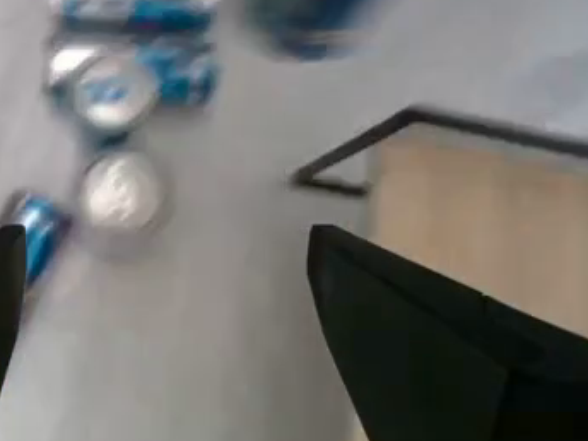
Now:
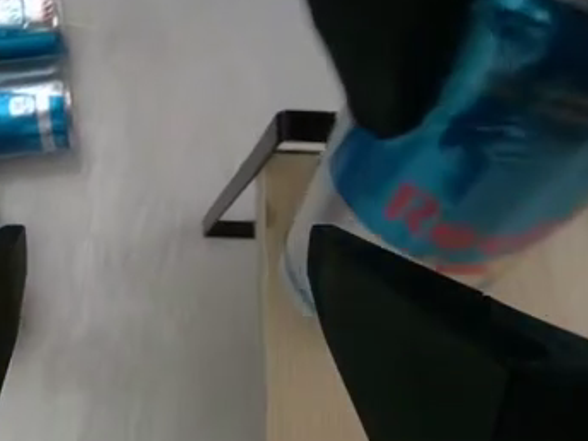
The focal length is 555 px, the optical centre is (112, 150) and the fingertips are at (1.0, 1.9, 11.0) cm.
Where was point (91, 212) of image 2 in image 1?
[211, 155]
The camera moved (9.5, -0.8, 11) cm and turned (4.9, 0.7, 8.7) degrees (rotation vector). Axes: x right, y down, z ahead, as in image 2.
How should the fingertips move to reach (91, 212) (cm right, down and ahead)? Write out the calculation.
In image 1: (211, 155)
Lens distortion: small
Without the rotation = (211, 155) rotated by (-4.9, -0.7, -8.7) degrees = (208, 188)
Disparity in x = 208 - 91 = 117 px
Pixels from centre = 208 - 112 = 96 px
Depth = (focal length × move right - pixels from centre × move ahead) / disparity = (555 × 9.5 - 96 × 11) / 117 = (5272.5 - 1056) / 117 = 4216.5 / 117 = 36.0 cm
Right of the camera = (x - centre x) × depth / focal length = (91 - 112) × 36.0 / 555 = -1.4 cm
Down from the camera = (y - centre y) × depth / focal length = (212 - 150) × 36.0 / 555 = 4.0 cm
From the fingertips = (right, down, depth) - fingertips = (-1.4, 4.0, 36.0) - (1.0, 1.9, 11.0) = (-2.4, 2.1, 25.0) cm
Between the fingers? no
